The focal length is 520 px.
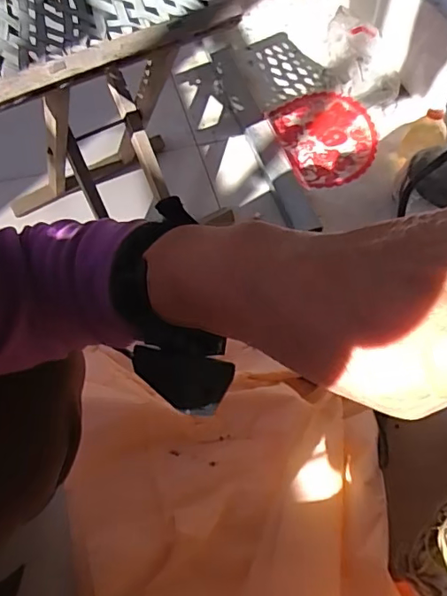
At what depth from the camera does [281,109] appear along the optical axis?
119.9cm

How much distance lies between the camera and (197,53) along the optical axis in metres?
1.327

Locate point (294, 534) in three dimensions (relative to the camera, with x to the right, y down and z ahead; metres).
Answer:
(0.083, 0.281, 0.651)

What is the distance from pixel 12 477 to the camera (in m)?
0.390

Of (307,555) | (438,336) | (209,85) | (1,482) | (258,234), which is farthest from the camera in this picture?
(209,85)

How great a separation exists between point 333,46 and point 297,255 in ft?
4.173

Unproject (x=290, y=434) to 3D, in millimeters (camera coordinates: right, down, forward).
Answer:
(89, 181, 716)

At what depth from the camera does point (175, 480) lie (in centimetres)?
71.8

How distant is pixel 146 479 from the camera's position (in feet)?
2.357

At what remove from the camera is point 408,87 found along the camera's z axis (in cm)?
130.6

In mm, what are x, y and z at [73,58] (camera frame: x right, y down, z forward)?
(-172, -275, 561)

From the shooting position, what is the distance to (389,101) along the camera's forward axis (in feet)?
3.801

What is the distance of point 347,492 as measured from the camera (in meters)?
0.667

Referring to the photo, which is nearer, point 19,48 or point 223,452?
point 19,48

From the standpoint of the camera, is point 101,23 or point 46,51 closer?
point 46,51

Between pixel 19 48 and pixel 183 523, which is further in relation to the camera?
pixel 183 523

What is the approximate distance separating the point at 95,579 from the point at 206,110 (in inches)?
37.85

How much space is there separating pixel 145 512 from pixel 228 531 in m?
0.111

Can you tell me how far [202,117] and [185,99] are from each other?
0.403 feet

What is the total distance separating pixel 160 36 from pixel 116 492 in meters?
0.591

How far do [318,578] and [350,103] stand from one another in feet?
3.066

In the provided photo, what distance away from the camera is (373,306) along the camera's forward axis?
0.179m

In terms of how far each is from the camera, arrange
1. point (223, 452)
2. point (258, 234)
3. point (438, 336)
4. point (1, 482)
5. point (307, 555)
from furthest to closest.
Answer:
point (223, 452) > point (307, 555) > point (1, 482) > point (258, 234) > point (438, 336)
